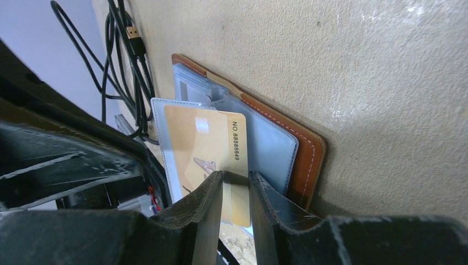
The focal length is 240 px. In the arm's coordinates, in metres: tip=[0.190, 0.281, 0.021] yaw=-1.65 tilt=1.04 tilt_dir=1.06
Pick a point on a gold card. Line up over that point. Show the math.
Gold card: pixel (201, 138)
Going straight down, the gripper lands at: (235, 178)
Offset right in the image ≈ -0.021 m
Offset up in the image ≈ 0.022 m
Image right, in the arm's axes = (cos(yaw), sin(yaw)) = (cos(-1.65), sin(-1.65)) = (-0.079, -0.997)
Image up, in the arm's axes = (-sin(yaw), cos(yaw)) = (0.997, -0.079)
Move = offset right × image right + offset up × image up = -0.021 × (-0.079, -0.997) + 0.022 × (0.997, -0.079) = (0.024, 0.019) m
Target = tip + move = (0.190, 0.281) + (0.024, 0.019) = (0.214, 0.300) m
Distance to move = √(0.024² + 0.019²) = 0.031 m
Lined up before moving (within 0.02 m)? 0.031 ≥ 0.02, so no
